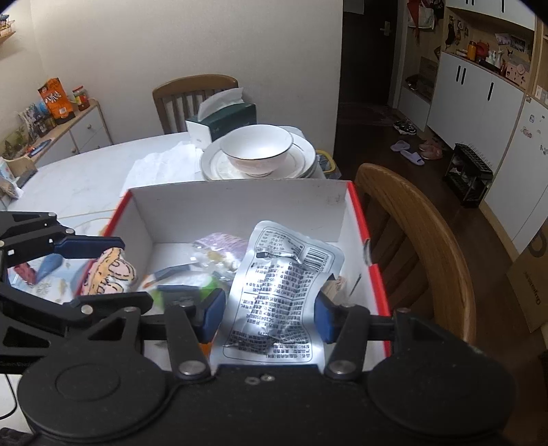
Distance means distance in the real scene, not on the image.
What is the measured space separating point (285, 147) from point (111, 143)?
4.324 ft

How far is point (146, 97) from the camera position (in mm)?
1072

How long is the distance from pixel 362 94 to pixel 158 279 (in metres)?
3.02

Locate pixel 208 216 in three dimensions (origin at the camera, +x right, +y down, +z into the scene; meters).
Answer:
(-0.077, -0.023, 0.324)

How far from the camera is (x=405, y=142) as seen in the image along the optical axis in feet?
6.57

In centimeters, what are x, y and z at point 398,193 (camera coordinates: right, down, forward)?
(23.1, -7.3, 40.9)

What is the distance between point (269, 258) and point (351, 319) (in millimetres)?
75

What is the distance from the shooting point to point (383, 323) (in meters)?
0.08

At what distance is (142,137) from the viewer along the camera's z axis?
4.066ft

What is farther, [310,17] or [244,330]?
[310,17]

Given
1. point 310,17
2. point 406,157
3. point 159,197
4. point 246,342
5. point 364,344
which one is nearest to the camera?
point 364,344

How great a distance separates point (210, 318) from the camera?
108mm

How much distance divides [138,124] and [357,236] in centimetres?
137.2

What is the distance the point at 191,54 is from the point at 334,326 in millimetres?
1281

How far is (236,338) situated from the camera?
0.440 feet

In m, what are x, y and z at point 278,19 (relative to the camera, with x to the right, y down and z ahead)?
(0.047, -0.961, 0.842)

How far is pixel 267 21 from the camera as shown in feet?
2.78

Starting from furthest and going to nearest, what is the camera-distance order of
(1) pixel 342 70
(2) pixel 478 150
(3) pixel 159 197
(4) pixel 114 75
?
(1) pixel 342 70 → (2) pixel 478 150 → (4) pixel 114 75 → (3) pixel 159 197

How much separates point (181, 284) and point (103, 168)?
487mm

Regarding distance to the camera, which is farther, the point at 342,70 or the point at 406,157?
the point at 342,70

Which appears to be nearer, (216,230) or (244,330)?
(244,330)

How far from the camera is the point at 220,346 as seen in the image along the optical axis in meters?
0.13

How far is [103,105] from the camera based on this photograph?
104.8 centimetres
